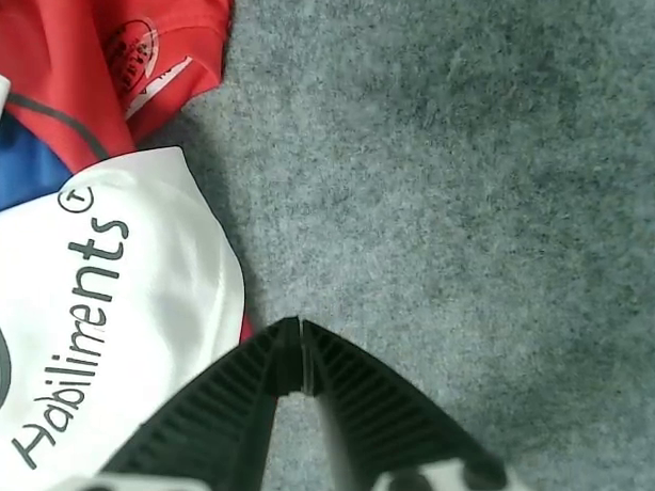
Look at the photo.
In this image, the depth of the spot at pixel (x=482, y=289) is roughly 231 mm.
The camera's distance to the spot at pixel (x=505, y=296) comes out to 231 mm.
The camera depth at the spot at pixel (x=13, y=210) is 166 mm.
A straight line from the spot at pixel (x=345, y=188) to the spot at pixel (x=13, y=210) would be 129 mm long.
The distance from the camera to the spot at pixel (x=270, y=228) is 227 mm.
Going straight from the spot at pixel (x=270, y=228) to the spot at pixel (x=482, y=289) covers 105 mm.
